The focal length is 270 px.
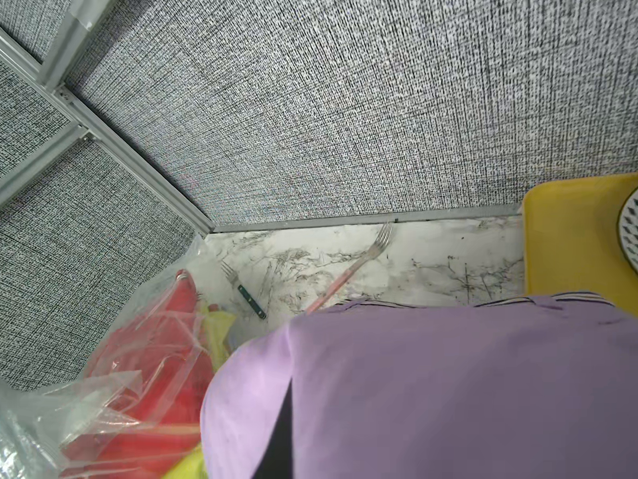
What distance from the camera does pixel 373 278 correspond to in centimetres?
44.9

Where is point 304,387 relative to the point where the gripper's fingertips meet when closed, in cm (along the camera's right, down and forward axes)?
(-0.4, -0.9, -1.9)

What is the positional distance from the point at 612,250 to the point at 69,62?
857 millimetres

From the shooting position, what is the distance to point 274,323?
500 mm

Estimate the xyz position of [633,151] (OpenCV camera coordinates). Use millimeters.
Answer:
(330, -85, 281)

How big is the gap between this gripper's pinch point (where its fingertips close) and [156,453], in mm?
311

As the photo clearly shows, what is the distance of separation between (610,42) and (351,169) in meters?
0.301

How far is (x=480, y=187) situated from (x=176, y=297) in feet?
1.646

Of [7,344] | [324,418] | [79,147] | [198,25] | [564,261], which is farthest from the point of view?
[79,147]

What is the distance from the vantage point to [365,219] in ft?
1.717

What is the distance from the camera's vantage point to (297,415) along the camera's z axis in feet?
0.243

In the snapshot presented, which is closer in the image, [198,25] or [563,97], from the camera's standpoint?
[563,97]

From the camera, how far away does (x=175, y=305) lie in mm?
446

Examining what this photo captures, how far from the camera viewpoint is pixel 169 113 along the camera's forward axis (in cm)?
54.6

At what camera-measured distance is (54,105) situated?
1.944ft

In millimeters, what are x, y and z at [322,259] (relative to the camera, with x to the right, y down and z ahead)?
(7, 36, 536)

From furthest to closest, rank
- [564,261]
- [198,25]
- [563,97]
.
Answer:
[198,25], [564,261], [563,97]

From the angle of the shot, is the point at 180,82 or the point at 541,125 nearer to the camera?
the point at 541,125

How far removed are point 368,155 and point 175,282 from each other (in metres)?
0.395

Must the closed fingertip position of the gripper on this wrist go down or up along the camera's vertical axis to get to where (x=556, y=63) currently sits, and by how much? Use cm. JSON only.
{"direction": "up", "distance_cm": 20.3}

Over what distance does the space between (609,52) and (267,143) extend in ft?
1.432

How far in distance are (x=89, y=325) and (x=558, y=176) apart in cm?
95.3

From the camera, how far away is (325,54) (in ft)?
1.092

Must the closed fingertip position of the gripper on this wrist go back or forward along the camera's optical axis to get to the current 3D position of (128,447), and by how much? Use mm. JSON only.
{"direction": "forward", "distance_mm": 178}

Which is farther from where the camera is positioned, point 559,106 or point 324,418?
point 559,106

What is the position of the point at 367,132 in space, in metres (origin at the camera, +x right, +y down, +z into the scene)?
(0.071, -0.147, 0.389)

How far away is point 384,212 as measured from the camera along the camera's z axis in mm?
491
